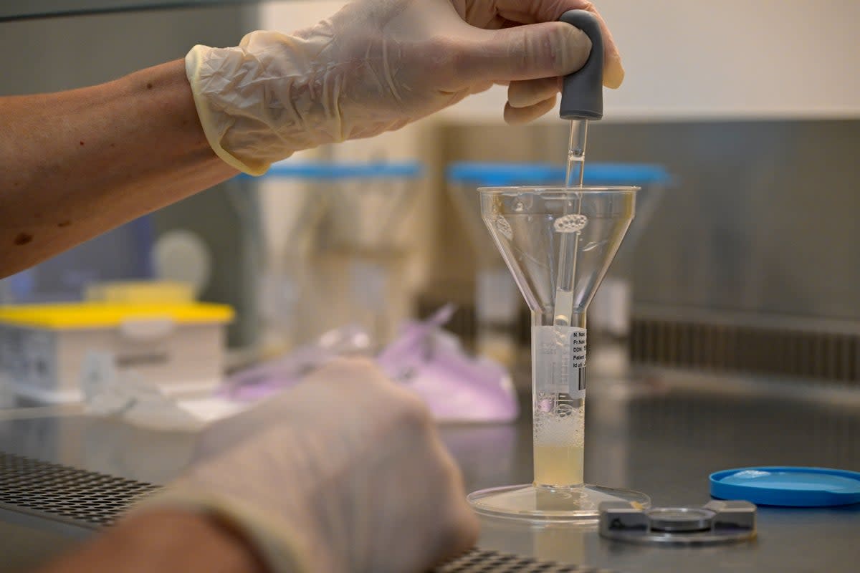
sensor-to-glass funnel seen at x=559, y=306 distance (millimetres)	860
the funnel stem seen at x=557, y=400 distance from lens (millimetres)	862
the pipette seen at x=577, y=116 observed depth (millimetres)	860
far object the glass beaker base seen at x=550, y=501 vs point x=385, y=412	glass beaker base seen at x=550, y=501
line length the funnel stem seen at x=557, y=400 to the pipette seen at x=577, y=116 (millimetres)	136
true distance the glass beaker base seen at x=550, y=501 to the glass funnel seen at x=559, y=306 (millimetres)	94
